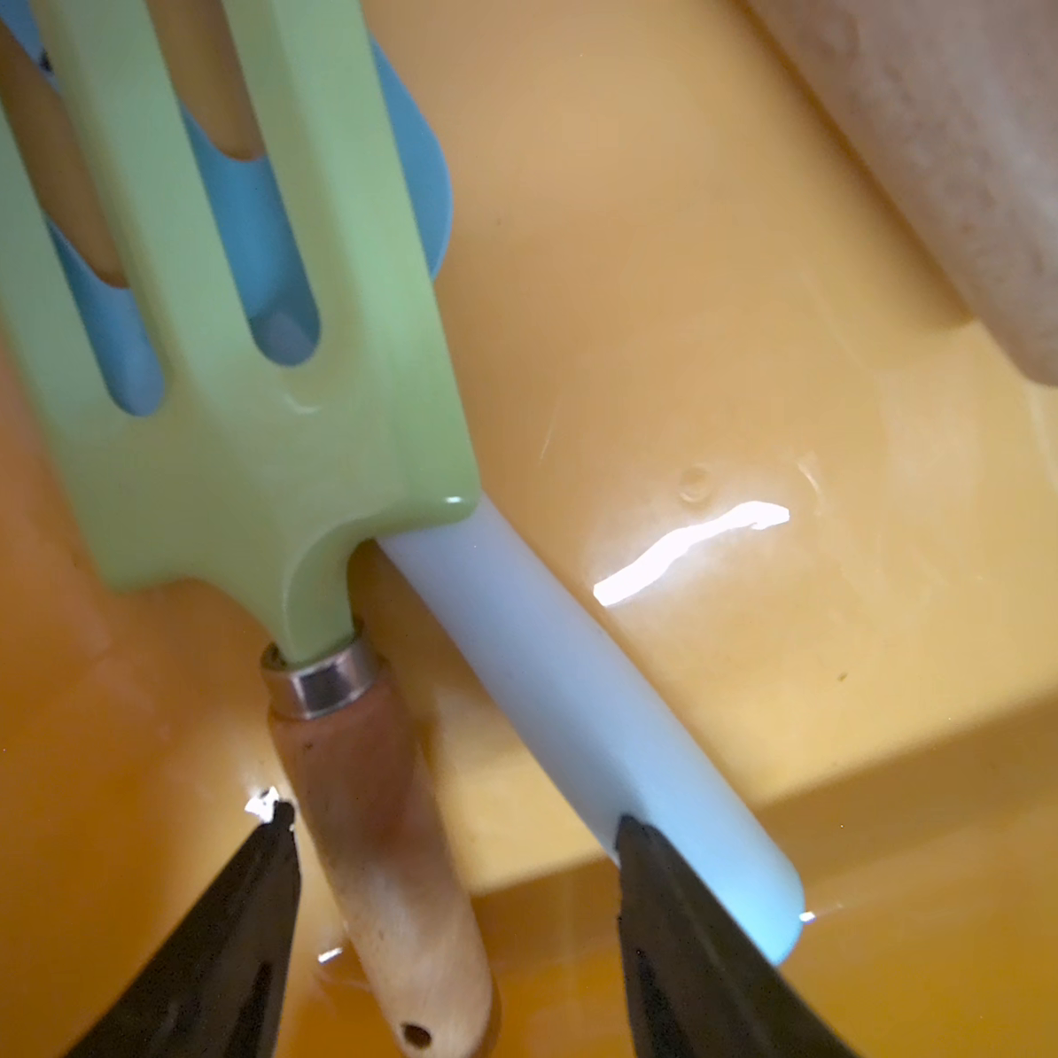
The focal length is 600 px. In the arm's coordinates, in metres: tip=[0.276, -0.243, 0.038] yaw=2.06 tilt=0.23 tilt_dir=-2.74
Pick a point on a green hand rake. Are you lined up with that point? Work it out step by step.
Green hand rake: pixel (242, 442)
Where the gripper would land: (449, 801)
Error right in the picture ~ -0.029 m
Error up in the picture ~ 0.062 m
Picture right, in the arm's axes = (cos(yaw), sin(yaw)) = (cos(2.06), sin(2.06)) = (-0.470, 0.883)
Picture up, in the arm's axes = (-sin(yaw), cos(yaw)) = (-0.883, -0.470)
Move = error right * picture right + error up * picture up = -0.029 * (-0.470, 0.883) + 0.062 * (-0.883, -0.470) = (-0.041, -0.055) m
Target = tip + move = (0.276, -0.243) + (-0.041, -0.055) = (0.235, -0.298) m
Distance to move = sqrt((-0.041)**2 + (-0.055)**2) = 0.069 m
Lined up (within 0.02 m)? 0.069 >= 0.02, so no
